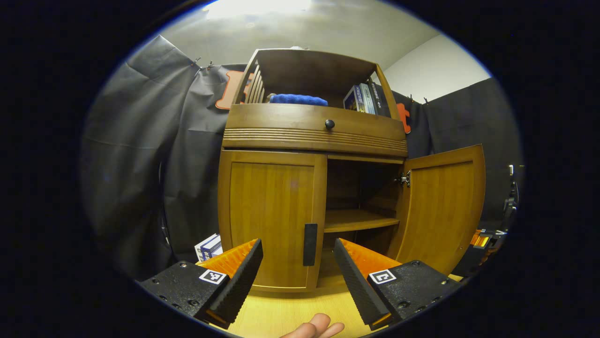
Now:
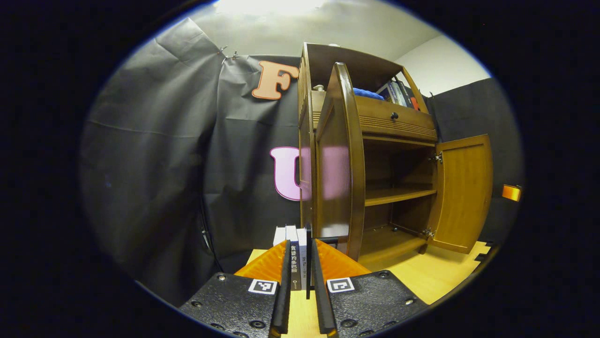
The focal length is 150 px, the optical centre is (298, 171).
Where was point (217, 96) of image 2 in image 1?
[183, 109]
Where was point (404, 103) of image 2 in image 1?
[372, 108]
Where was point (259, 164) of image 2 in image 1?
[214, 173]
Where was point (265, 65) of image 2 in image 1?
[232, 74]
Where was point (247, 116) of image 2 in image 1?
[207, 127]
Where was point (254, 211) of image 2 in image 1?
[208, 217]
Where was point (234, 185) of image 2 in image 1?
[188, 191]
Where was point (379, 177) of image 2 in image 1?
[346, 195]
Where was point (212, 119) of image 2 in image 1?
[174, 132]
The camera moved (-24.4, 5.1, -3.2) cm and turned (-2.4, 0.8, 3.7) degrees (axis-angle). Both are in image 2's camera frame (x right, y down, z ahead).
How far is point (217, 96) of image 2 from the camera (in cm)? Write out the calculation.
Match in image 1: (183, 109)
Lens distortion: too large to triangulate
Depth by eye ≈ 54.3 cm
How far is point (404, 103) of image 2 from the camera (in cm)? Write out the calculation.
Match in image 1: (372, 108)
Lens distortion: too large to triangulate
Depth by eye ≈ 51.3 cm
